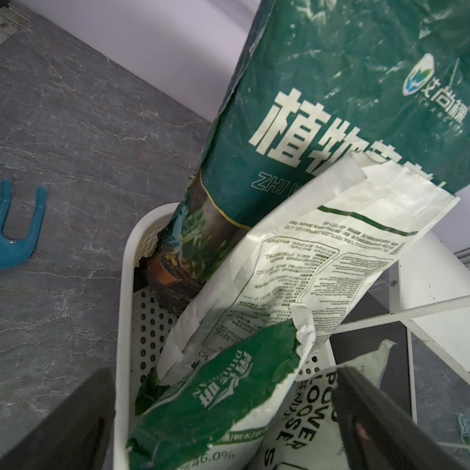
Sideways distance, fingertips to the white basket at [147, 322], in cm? 9 cm left
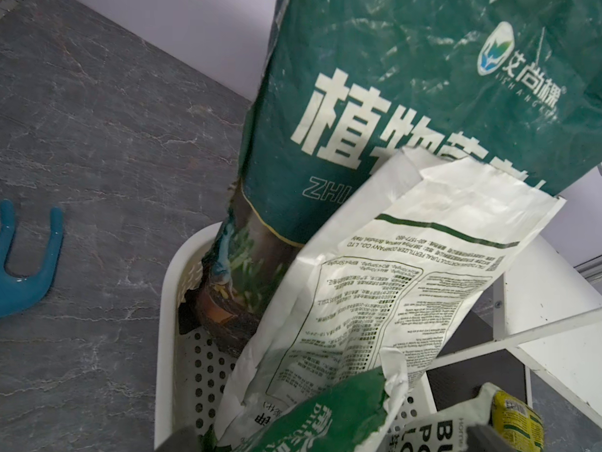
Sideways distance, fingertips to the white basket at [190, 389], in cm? 12 cm left
